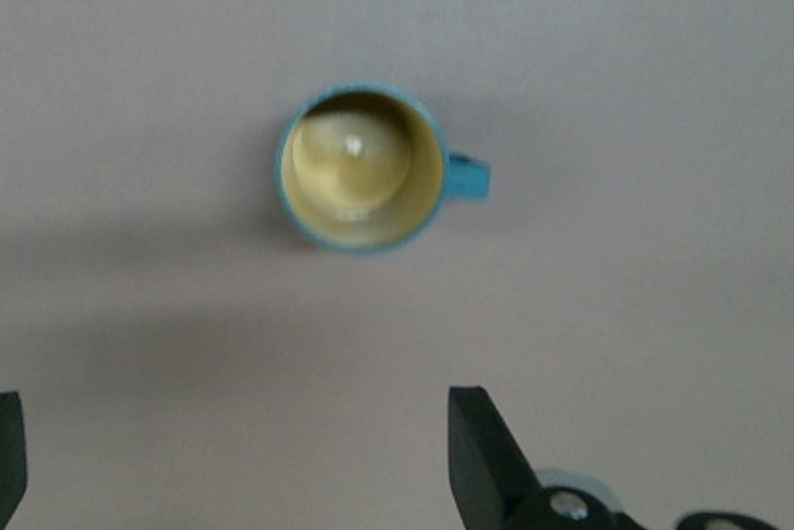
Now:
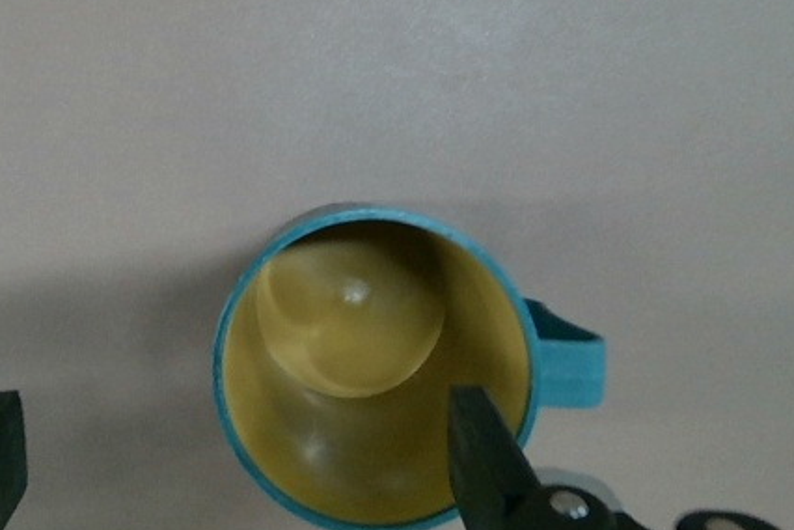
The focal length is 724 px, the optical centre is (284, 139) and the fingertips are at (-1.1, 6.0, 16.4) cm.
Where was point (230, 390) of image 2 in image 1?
[285, 184]
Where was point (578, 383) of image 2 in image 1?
[472, 186]
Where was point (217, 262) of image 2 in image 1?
[268, 123]
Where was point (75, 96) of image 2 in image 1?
[180, 15]
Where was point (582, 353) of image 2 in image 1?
[476, 171]
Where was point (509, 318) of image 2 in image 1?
[438, 157]
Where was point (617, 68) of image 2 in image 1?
[534, 14]
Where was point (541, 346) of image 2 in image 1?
[451, 166]
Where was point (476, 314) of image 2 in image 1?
[425, 159]
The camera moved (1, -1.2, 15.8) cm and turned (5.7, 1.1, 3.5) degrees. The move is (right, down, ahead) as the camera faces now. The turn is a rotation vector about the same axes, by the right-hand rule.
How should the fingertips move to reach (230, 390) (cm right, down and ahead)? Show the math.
Same point in image 1: (285, 184)
Lens distortion: small
Corrected for the turn = (285, 184) rotated by (-5.7, -1.1, -3.5) degrees = (276, 257)
Shift in y = 257 - 390 = -133 px
Pixels from centre = 257 - 139 = 118 px
Depth = (focal length × move down - pixels from centre × move ahead) / shift = (724 × (-1.2) - 118 × 15.8) / (-133) = (-868.8 - 1864.4) / (-133) = -2733.2 / (-133) = 20.6 cm
Right of the camera = (x - centre x) × depth / focal length = (230 - 284) × 20.6 / 724 = -1.5 cm
Down from the camera = (y - centre y) × depth / focal length = (390 - 139) × 20.6 / 724 = 7.1 cm
Offset = (right, down, depth) - fingertips = (-1.5, 7.1, 20.6) - (-1.1, 6.0, 16.4) = (-0.4, 1.1, 4.2) cm
If I closed now, would that point be between the fingertips? no
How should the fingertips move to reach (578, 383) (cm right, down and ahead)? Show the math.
Same point in image 1: (472, 186)
Lens distortion: small
Corrected for the turn = (472, 186) rotated by (-5.7, -1.1, -3.5) degrees = (464, 247)
Shift in y = 247 - 383 = -136 px
Pixels from centre = 247 - 139 = 108 px
Depth = (focal length × move down - pixels from centre × move ahead) / shift = (724 × (-1.2) - 108 × 15.8) / (-136) = (-868.8 - 1706.4) / (-136) = -2575.2 / (-136) = 18.9 cm
Right of the camera = (x - centre x) × depth / focal length = (578 - 284) × 18.9 / 724 = 7.7 cm
Down from the camera = (y - centre y) × depth / focal length = (383 - 139) × 18.9 / 724 = 6.4 cm
Offset = (right, down, depth) - fingertips = (7.7, 6.4, 18.9) - (-1.1, 6.0, 16.4) = (8.8, 0.4, 2.5) cm
If I closed now, would that point be between the fingertips? no
